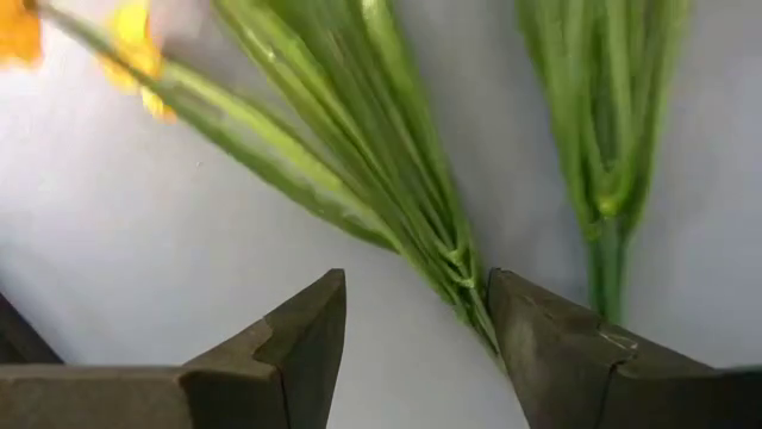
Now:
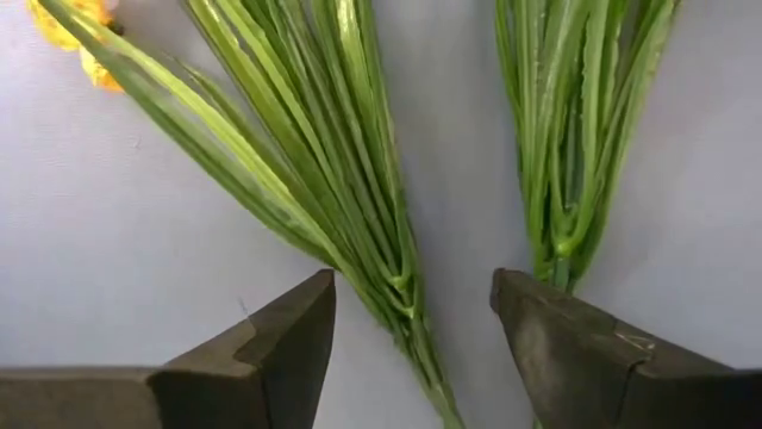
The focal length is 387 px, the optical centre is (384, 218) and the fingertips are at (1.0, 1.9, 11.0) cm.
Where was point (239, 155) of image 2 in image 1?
[290, 158]
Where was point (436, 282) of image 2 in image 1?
[493, 253]
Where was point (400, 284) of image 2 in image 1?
[457, 257]
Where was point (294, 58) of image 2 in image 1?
[330, 58]
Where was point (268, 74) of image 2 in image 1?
[307, 77]
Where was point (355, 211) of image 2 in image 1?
[407, 196]
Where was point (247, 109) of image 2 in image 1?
[290, 113]
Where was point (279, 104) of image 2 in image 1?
[319, 104]
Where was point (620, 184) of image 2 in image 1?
[665, 129]
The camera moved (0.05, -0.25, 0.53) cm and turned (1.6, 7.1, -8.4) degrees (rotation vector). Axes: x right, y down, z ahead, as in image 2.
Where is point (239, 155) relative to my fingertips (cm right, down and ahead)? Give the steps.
In image 1: (290, 158)
Lens distortion: small
Without the rotation = (290, 158) rotated by (-1.6, -7.1, 8.4) degrees = (248, 150)
Shift in x = 248 - 239 = 9 px, too small to triangulate
Estimated depth ≈ 10.6 cm
Right of the camera = (x - centre x) * depth / focal length = (239 - 384) * 10.6 / 387 = -4.0 cm
Down from the camera = (y - centre y) * depth / focal length = (155 - 218) * 10.6 / 387 = -1.7 cm
From the fingertips = (right, down, depth) - fingertips = (-4.0, -1.7, 10.6) - (1.0, 1.9, 11.0) = (-5.0, -3.6, -0.4) cm
Would closing now pinch that exact spot? no
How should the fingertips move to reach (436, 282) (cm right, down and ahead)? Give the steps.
In image 1: (493, 253)
Lens distortion: small
Without the rotation = (493, 253) rotated by (-1.6, -7.1, 8.4) degrees = (436, 275)
Shift in y = 275 - 282 = -7 px, too small to triangulate
Estimated depth ≈ 10.9 cm
Right of the camera = (x - centre x) * depth / focal length = (436 - 384) * 10.9 / 387 = 1.5 cm
Down from the camera = (y - centre y) * depth / focal length = (282 - 218) * 10.9 / 387 = 1.8 cm
From the fingertips = (right, down, depth) - fingertips = (1.5, 1.8, 10.9) - (1.0, 1.9, 11.0) = (0.5, -0.1, -0.1) cm
Would closing now pinch that exact spot? yes
